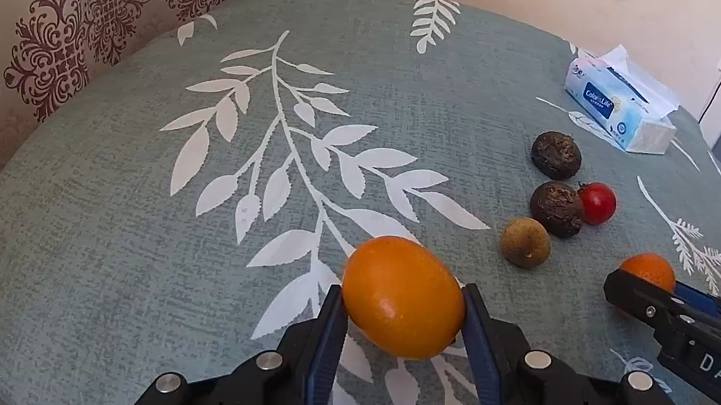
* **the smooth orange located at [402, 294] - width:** 4.2 centimeters
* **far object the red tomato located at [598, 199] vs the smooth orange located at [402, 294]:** the red tomato
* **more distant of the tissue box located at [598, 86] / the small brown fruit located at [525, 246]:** the tissue box
